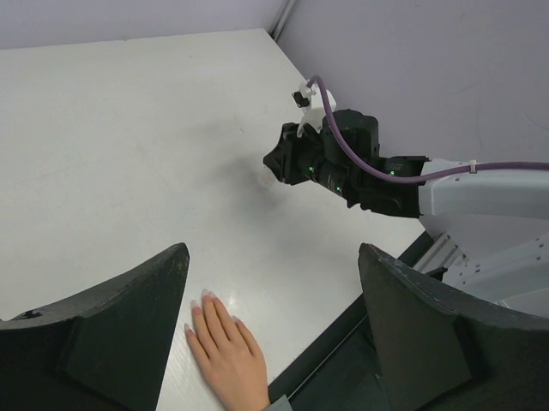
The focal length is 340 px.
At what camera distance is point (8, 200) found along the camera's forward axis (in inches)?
18.03

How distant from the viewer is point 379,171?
1.467ft

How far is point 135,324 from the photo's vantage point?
0.09 meters

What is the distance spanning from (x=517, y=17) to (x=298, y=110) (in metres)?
0.45

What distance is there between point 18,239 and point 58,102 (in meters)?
0.25

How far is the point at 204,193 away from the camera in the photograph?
60.2 centimetres

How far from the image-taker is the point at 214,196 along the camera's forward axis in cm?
60.7

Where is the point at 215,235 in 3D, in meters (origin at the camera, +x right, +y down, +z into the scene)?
(-0.103, 0.041, 0.573)

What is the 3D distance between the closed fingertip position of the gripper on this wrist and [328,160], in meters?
0.34

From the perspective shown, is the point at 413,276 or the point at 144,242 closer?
the point at 413,276

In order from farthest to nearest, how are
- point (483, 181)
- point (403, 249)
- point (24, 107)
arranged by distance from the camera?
point (403, 249)
point (24, 107)
point (483, 181)

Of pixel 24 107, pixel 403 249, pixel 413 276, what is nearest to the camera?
pixel 413 276

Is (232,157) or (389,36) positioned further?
(389,36)

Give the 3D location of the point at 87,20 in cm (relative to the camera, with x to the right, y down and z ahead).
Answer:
(-35.0, -35.1, 61.4)

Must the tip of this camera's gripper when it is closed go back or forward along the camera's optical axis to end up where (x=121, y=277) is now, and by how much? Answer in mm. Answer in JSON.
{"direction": "back", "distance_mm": 48}

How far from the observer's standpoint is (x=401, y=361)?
0.10 meters

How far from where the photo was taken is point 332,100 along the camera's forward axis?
0.52m

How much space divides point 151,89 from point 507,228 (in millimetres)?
818

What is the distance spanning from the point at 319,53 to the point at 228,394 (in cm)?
83.6

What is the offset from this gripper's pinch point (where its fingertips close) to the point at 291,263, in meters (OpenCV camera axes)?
(0.028, 0.078, 0.462)

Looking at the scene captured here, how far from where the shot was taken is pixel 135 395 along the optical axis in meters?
0.10

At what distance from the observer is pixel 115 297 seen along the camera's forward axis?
0.280 feet

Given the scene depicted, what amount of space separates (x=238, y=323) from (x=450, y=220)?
0.61 metres

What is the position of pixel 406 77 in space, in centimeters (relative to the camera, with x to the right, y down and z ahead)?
(30.1, -31.0, 77.6)

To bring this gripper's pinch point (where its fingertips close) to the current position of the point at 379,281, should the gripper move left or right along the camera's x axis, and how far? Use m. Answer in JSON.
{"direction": "right", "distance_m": 0.039}

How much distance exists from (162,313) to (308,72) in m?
0.95
